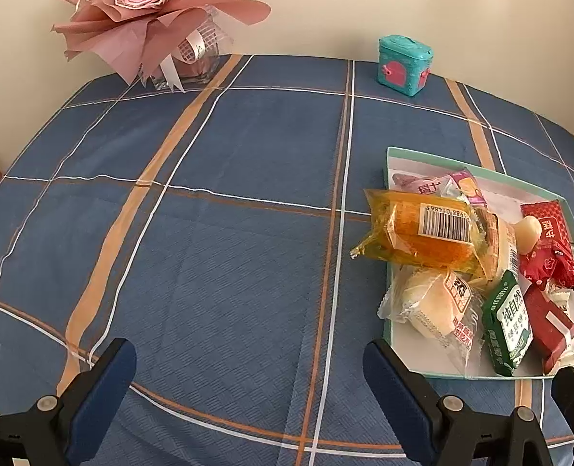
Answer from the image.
Q1. Has the surface at <293, 386> got more than 90 mm of space between it and the camera?
A1. yes

Q2. Has the surface at <239, 197> got more than 700 mm of space between it and the camera?
A2. no

Q3. Has the surface at <369, 413> got more than 75 mm of space between it and the camera?
A3. yes

Q4. Has the surface at <323, 280> got more than 150 mm of space between it and the camera?
A4. yes

Q5. Has the surface at <187, 355> got more than 110 mm of space between it and the camera?
A5. yes

Q6. Has the surface at <115, 329> got more than 110 mm of space between it and the camera?
A6. yes

